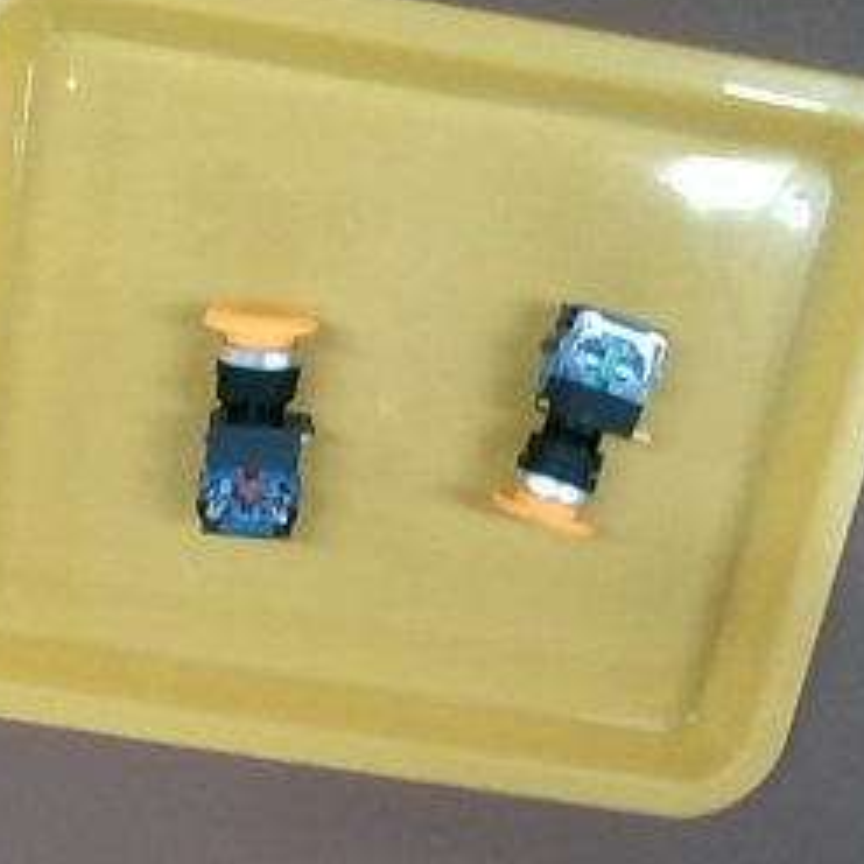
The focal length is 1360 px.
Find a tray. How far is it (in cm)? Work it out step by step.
Location: (36, 697)
Edges: (338, 766), (461, 7)
Apparent size = √((461 − 338)² + (766 − 7)²) = 769 px
Real size ≈ 26.6 cm
Depth = focal length × real size ÷ apparent size = 1360 × 26.6 ÷ 769 = 47.0 cm
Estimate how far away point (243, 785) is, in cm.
54.0
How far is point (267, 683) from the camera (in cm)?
52.2
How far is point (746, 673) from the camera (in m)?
0.51
